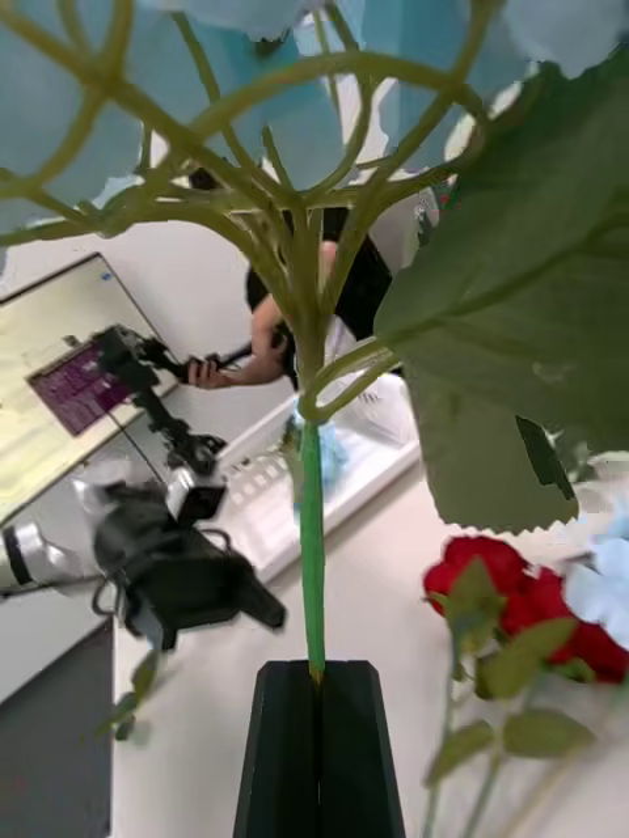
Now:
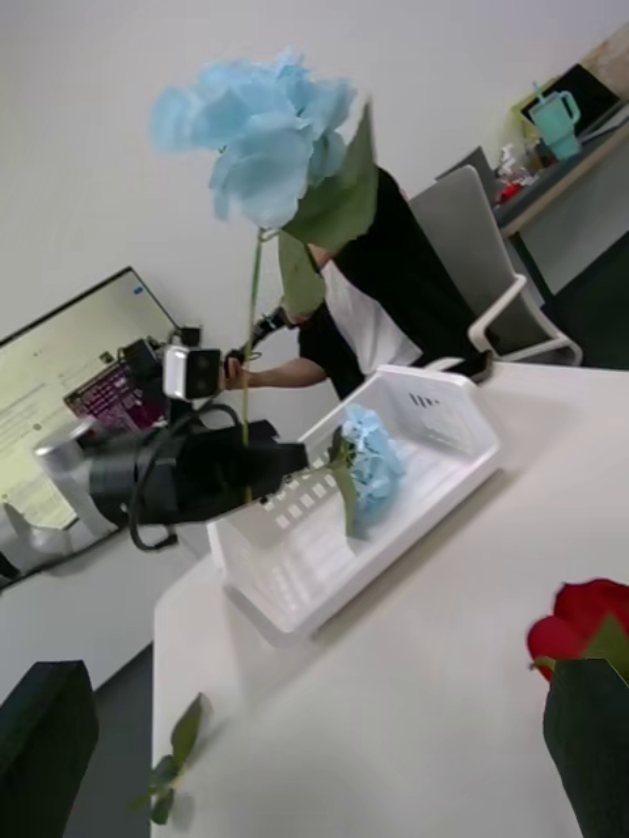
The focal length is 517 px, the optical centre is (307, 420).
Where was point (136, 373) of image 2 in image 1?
[107, 358]
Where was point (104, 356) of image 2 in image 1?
[69, 339]
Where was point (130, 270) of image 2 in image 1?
[98, 256]
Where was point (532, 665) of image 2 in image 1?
[424, 599]
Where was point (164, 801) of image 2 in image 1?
[126, 725]
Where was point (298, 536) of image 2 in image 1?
[251, 510]
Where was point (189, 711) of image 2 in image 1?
[148, 655]
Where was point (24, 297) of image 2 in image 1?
out of view
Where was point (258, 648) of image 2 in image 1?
hidden
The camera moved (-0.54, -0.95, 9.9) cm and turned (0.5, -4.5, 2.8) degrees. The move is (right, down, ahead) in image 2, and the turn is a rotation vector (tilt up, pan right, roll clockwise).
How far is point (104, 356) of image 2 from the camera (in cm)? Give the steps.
Match in image 1: (69, 339)
Lens distortion: small
Without the rotation = (69, 339) rotated by (-0.5, 4.5, -2.8) degrees = (113, 357)
Disparity in x = 113 - 104 = 9 px, too small to triangulate
Depth by eye: about 198.3 cm
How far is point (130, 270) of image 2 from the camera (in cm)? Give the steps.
Match in image 1: (98, 256)
Lens distortion: small
Without the rotation = (98, 256) rotated by (-0.5, 4.5, -2.8) degrees = (137, 275)
Disparity in x = 137 - 130 = 7 px, too small to triangulate
Depth by eye: about 213.5 cm
